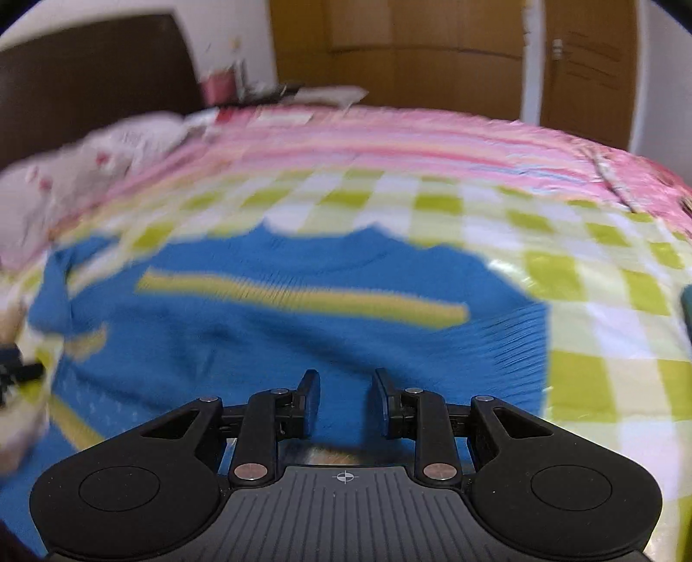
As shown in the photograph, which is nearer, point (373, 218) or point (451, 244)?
point (451, 244)

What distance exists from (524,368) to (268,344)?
0.15 meters

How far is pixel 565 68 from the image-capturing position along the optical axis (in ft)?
5.19

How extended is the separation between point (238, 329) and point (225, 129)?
986 mm

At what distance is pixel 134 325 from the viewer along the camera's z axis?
214 mm

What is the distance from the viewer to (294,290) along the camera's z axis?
244 millimetres

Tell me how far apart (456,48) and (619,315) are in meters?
2.07

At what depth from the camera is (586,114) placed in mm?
1753

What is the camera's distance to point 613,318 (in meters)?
0.20

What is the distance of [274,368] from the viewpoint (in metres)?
0.17

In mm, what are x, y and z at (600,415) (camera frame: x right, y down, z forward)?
(160, 73, 147)

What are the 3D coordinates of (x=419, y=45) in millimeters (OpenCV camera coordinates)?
(454, -1589, 1522)

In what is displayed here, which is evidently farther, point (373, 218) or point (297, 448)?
point (373, 218)

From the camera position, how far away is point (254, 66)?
1.67 meters

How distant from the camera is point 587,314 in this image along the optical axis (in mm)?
210

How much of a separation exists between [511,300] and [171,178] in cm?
69.7

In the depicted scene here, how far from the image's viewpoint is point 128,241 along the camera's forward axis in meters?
0.36

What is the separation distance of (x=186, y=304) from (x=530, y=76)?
255.3 centimetres

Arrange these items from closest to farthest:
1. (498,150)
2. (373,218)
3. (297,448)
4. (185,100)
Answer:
(297,448), (373,218), (498,150), (185,100)

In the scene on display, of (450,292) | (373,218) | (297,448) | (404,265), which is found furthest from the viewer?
(373,218)

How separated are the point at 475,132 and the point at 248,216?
627mm

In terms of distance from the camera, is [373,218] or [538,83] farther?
[538,83]

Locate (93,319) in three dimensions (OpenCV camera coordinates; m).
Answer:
(-0.236, 0.018, 0.232)
